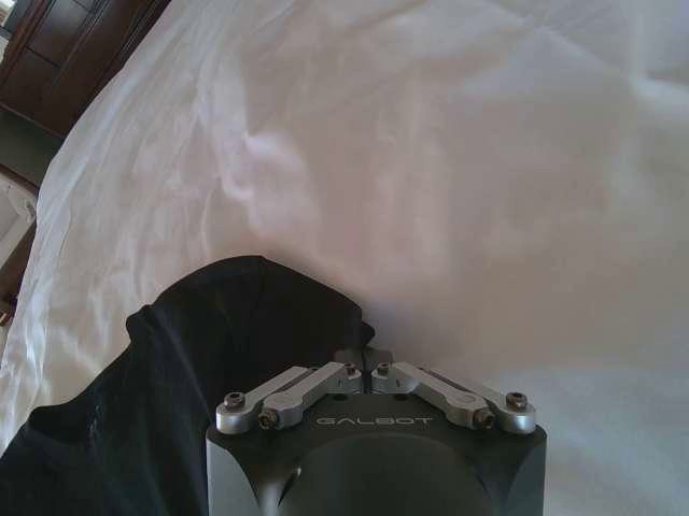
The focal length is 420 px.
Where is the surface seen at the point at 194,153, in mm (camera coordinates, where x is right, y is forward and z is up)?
(-173, 501, 130)

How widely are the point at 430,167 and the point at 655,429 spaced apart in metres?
0.18

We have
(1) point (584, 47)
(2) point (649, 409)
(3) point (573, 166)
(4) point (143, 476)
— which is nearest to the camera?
(2) point (649, 409)

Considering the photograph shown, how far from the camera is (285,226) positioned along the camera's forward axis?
339 millimetres

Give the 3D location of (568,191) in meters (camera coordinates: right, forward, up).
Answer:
(0.109, 0.199, 0.033)

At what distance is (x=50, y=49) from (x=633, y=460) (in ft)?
9.64

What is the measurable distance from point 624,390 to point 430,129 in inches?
7.50

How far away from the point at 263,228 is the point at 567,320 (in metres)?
0.25

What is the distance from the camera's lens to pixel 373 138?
308 millimetres

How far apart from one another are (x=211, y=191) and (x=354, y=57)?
195mm

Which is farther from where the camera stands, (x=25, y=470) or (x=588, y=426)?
(x=25, y=470)

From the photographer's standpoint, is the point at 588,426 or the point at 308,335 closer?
the point at 588,426

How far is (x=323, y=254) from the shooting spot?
30.0 cm

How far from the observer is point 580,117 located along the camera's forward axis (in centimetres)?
21.1

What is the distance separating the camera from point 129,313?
1.512ft

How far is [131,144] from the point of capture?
0.71m

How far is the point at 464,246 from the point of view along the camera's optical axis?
0.23 metres

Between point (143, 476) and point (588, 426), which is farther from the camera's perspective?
point (143, 476)

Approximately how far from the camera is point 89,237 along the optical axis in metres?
0.66

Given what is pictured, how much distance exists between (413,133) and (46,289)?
27.52 inches

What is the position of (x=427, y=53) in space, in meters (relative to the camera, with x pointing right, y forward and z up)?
(0.064, 0.303, 0.151)

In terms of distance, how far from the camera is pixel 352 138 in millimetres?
322

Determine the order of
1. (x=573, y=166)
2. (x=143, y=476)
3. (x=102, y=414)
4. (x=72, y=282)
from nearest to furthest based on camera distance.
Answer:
(x=573, y=166)
(x=143, y=476)
(x=102, y=414)
(x=72, y=282)
